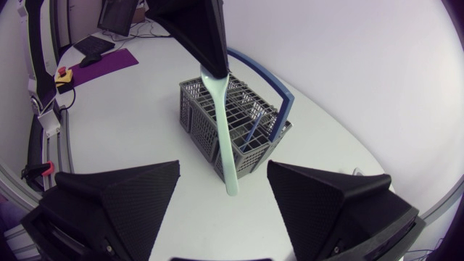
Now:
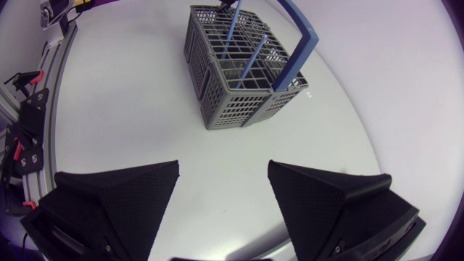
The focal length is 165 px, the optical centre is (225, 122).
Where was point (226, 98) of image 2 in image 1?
[241, 159]
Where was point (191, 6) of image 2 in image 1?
[180, 84]
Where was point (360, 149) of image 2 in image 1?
[349, 148]
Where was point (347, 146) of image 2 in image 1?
[336, 151]
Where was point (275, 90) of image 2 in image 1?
[272, 141]
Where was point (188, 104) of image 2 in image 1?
[202, 168]
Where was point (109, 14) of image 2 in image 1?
[93, 94]
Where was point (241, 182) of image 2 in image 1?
[266, 213]
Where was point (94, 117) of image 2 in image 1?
hidden
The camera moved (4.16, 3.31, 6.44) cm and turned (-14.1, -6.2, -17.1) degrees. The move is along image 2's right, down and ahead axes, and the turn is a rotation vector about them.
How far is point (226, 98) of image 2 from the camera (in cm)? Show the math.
Same point in image 1: (241, 159)
Lens distortion: small
Corrected for the turn = (241, 159) rotated by (14.1, 6.2, 17.1) degrees = (253, 124)
Parallax in x = 253 − 226 = 27 px
Pixels from centre = 253 − 225 = 28 px
Depth = (focal length × move right − pixels from centre × move ahead) / parallax = (165 × 4.16 − 28 × 6.44) / 27 = (686.4 − 180.32) / 27 = 506.08 / 27 = 18.7 cm
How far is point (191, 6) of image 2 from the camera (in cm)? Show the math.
Same point in image 1: (180, 84)
Lens distortion: too large to triangulate
Estimated depth ≈ 24.8 cm
